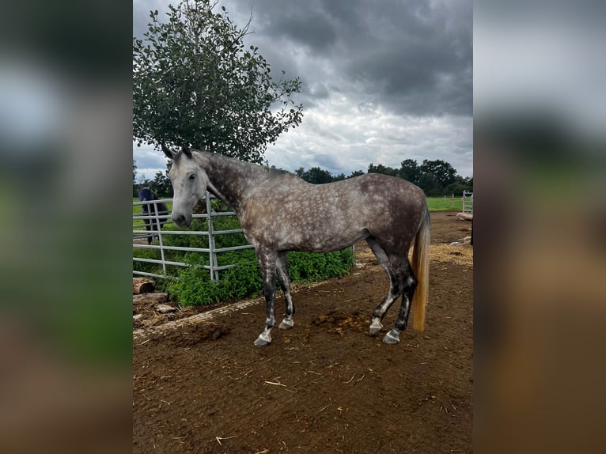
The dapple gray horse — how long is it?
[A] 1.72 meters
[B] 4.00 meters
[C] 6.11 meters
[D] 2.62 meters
[D] 2.62 meters
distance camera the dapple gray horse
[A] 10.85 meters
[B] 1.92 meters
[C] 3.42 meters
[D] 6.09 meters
[C] 3.42 meters
